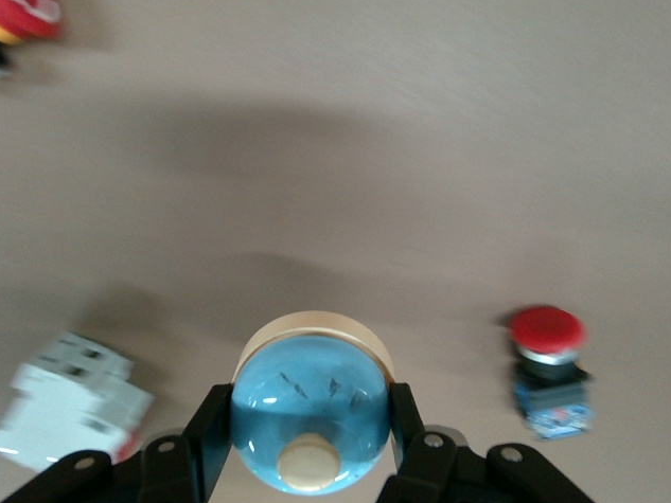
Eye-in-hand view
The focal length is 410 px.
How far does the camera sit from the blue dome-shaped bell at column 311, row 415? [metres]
It's 0.129 m away.
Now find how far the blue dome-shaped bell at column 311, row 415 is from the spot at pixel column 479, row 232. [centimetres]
Roughly 15.1 cm in a straight line.
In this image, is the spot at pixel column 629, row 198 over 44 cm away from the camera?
Nope.
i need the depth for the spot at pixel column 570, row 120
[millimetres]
211 mm, roughly.
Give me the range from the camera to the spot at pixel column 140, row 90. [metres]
Roughly 0.208 m.
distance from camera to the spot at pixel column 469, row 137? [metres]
Looks like 0.215 m.
